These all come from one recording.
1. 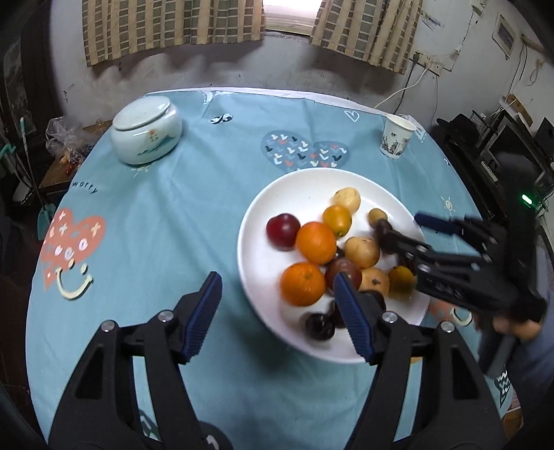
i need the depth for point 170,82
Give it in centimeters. approx. 78.8 centimetres
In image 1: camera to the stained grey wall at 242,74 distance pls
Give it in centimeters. approx. 81.9 centimetres
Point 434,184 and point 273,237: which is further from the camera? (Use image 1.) point 434,184
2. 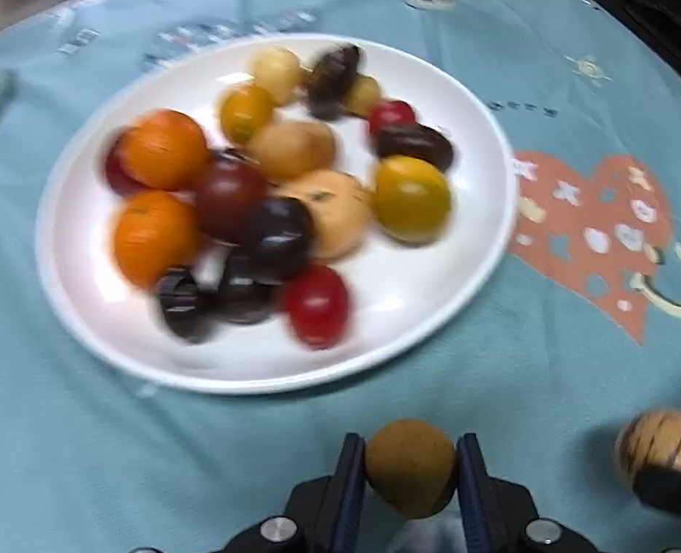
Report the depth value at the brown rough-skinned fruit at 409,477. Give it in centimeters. approx. 10.5 centimetres
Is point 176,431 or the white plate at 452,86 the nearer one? point 176,431
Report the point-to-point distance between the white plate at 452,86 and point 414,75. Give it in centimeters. approx. 2.8 centimetres
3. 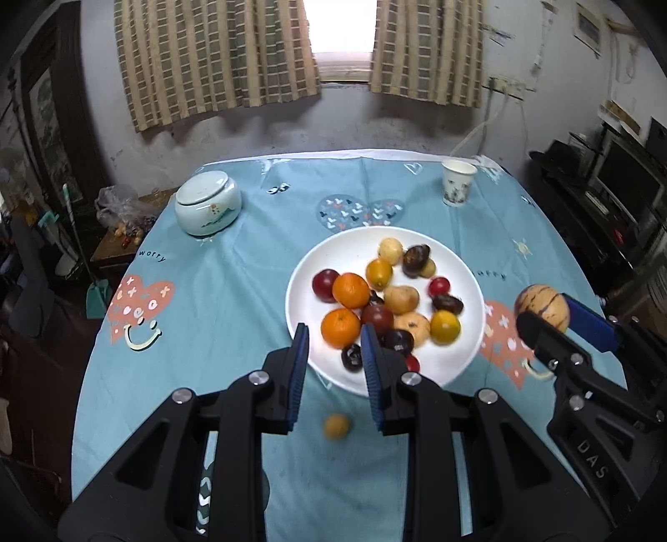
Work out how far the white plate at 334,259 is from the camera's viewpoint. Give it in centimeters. approx. 37.2 centimetres
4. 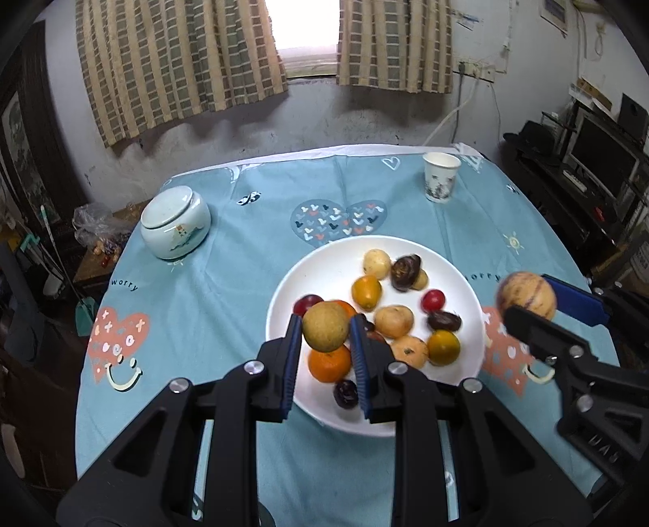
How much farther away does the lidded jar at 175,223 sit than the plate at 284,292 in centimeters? approx. 4.7 centimetres
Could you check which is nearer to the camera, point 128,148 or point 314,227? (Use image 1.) point 314,227
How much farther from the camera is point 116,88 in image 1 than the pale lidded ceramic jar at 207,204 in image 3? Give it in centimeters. 32.2 centimetres
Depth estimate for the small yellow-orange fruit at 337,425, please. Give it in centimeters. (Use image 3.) approx. 22.7 centimetres
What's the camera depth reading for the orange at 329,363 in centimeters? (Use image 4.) approx. 22.5 centimetres
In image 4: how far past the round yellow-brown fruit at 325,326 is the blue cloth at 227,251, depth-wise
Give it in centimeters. approx. 26.9 centimetres
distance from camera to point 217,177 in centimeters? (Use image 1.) approx. 30.5 centimetres
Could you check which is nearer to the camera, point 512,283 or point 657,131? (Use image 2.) point 512,283
